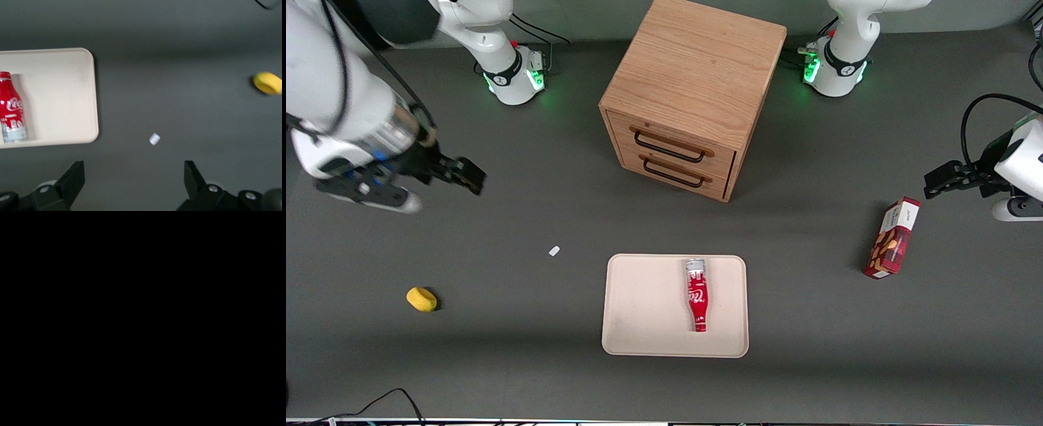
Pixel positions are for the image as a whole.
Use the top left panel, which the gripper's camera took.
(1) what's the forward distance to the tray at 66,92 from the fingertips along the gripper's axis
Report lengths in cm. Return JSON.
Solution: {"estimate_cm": 34.1}
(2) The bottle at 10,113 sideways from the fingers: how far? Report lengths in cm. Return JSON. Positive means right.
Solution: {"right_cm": -34.0}
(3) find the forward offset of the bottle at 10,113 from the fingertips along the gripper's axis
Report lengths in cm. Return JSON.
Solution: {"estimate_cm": 28.7}
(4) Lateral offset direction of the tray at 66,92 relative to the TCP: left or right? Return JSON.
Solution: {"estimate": "left"}
